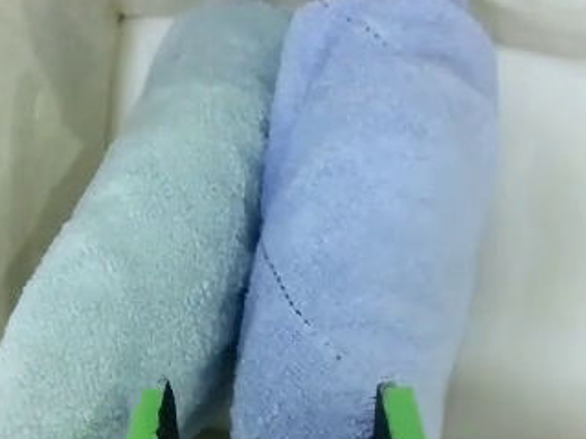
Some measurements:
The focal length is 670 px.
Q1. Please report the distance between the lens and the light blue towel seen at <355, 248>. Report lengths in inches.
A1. I'd say 6.8 inches.

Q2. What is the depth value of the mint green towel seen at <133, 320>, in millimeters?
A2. 178 millimeters.

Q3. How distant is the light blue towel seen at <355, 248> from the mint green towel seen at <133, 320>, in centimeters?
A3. Just about 6.4 centimeters.

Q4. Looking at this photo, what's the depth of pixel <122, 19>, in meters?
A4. That's 0.294 meters.

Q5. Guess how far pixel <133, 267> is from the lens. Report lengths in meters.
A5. Pixel <133, 267> sits about 0.185 meters away.

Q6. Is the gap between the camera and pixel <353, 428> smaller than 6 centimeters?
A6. No

